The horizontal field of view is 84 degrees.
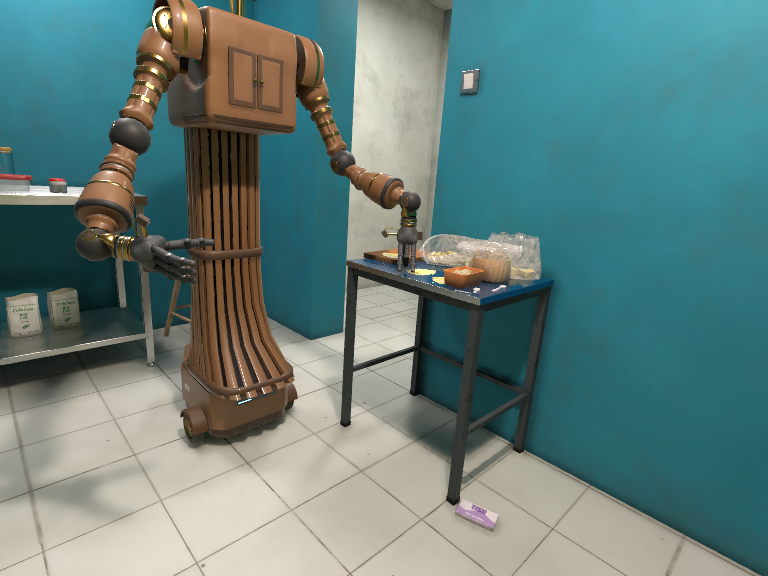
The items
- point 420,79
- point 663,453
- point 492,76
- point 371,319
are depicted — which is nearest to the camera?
point 663,453

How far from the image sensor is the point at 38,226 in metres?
2.25

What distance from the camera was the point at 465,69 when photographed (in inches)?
68.72

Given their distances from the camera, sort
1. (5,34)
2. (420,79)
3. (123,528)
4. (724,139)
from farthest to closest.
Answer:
(420,79)
(5,34)
(123,528)
(724,139)

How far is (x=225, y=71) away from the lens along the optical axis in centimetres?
130.9

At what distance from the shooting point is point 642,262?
4.496ft

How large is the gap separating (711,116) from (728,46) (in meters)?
0.18

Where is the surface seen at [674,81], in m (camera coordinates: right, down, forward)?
(0.857, -0.609, 1.250)

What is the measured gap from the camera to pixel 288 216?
9.115 feet

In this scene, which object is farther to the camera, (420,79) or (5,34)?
(420,79)

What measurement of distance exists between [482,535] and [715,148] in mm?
1335

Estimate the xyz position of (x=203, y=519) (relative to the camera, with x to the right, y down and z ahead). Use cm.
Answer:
(-55.9, 71.7, 131.4)

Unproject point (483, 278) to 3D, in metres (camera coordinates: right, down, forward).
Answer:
(0.339, -0.032, 1.444)

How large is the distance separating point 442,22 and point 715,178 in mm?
3660

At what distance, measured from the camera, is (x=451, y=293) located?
1323 millimetres

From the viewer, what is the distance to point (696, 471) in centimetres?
133.6

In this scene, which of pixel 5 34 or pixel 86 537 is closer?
pixel 86 537

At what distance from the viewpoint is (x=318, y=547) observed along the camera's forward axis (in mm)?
1243

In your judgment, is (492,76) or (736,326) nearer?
(736,326)

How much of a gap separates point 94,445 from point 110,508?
1.275ft

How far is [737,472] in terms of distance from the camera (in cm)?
126.1

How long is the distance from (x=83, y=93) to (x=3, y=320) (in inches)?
50.20

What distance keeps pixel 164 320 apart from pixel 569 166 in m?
2.57
